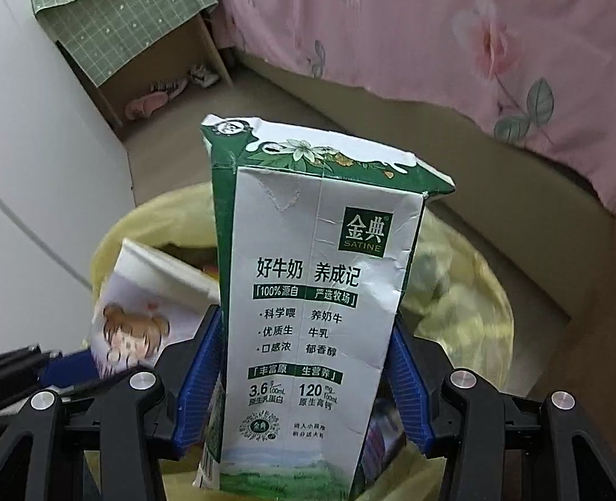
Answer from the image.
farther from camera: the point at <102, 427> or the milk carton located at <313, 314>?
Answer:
The milk carton located at <313, 314> is further.
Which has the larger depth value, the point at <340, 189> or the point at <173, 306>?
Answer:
The point at <173, 306> is the more distant one.
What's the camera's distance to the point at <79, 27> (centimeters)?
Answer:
It's roughly 93.6 centimeters from the lens.
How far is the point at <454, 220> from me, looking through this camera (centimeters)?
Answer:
71.2 centimeters from the camera.
